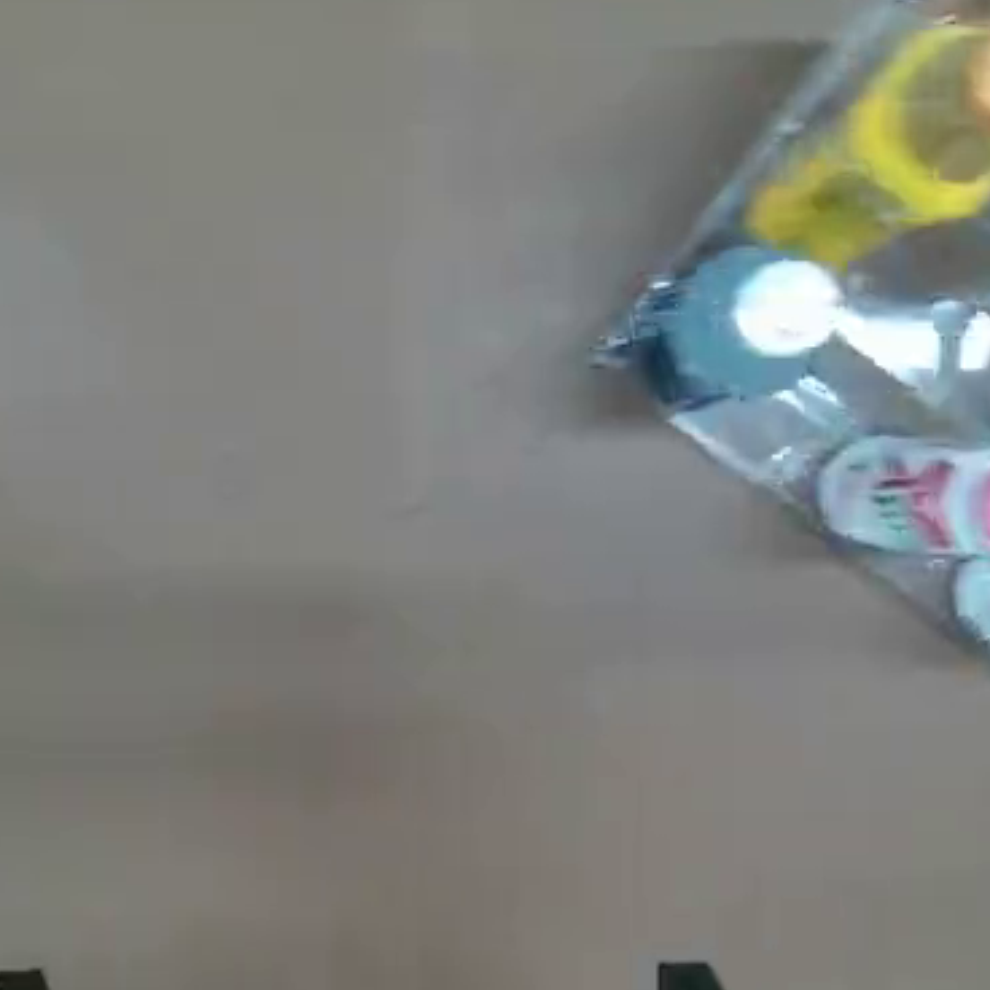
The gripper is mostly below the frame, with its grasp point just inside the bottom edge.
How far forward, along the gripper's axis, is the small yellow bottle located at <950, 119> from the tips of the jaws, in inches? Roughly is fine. 9 in.
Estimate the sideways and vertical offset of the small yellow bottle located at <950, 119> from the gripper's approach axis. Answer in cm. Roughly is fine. Right: 19 cm / up: 20 cm.
